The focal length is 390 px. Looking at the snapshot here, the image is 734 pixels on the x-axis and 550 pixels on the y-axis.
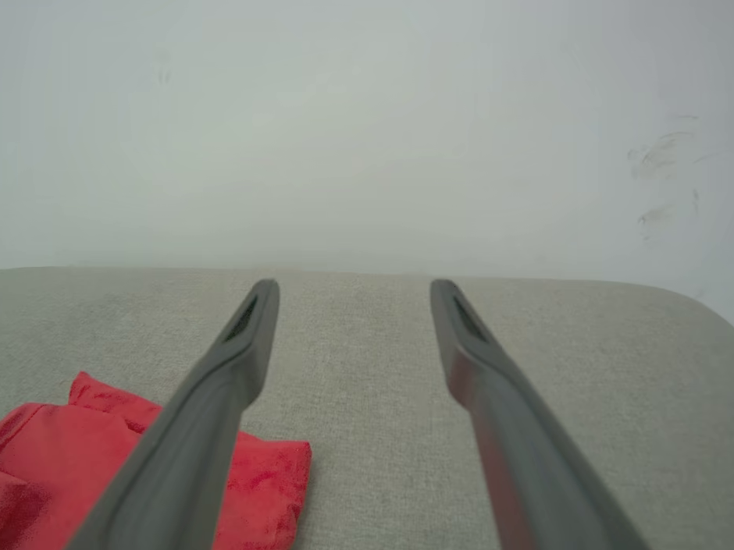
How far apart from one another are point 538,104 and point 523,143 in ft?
0.181

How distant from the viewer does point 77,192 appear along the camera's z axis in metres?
0.702

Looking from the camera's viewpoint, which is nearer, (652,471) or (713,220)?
(652,471)

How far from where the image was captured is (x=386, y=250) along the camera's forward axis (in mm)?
681

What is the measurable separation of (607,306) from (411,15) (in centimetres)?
44.2

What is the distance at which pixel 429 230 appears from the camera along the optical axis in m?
0.654

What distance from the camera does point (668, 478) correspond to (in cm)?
25.4

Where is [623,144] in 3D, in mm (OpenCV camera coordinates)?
(369, -188, 551)

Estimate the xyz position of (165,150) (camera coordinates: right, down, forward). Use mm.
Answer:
(-348, -216, 637)

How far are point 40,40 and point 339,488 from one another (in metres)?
0.799

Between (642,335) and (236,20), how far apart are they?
642mm

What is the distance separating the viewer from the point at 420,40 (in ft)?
1.694

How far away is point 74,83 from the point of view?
0.595m

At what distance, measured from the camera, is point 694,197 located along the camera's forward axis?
0.575 metres

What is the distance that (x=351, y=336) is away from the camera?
37.9 centimetres

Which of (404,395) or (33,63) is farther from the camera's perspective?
(33,63)

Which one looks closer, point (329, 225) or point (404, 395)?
point (404, 395)

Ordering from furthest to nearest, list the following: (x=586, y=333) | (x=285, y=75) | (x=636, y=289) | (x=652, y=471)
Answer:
(x=285, y=75), (x=636, y=289), (x=586, y=333), (x=652, y=471)

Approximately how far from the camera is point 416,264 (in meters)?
0.689

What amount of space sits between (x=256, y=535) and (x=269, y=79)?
57.1 cm

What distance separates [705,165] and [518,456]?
2.286 ft

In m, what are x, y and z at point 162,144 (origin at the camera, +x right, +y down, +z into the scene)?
(-0.353, -0.225, 0.631)

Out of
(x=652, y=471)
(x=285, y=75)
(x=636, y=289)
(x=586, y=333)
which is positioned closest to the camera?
(x=652, y=471)
